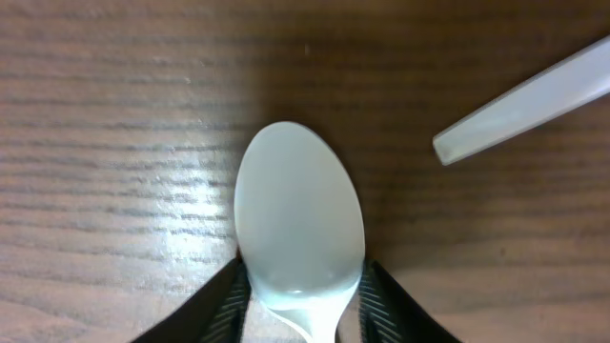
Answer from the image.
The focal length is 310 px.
Operator: How deep is the white strip located at (573, 82) relative to the fingertips, in the gripper's pointing direction? Give it in mm. A rough figure will do.
Robot: 5 mm
Operator: Please report the up or down distance, in the wrist camera image, between the gripper's pointing line and the spoon located at (297, 206).
a. up 28 mm
b. down 28 mm
Robot: a.
Operator: Report the white strip located at (573, 82)'s offset above or below the gripper's aim line in the gripper's own frame.
a. down 60 mm
b. up 60 mm
Robot: b.
Operator: Exercise: find the lateral displacement from the fingertips to the spoon located at (297, 206). Give it in mm. A rough figure will do.
Robot: left 1 mm
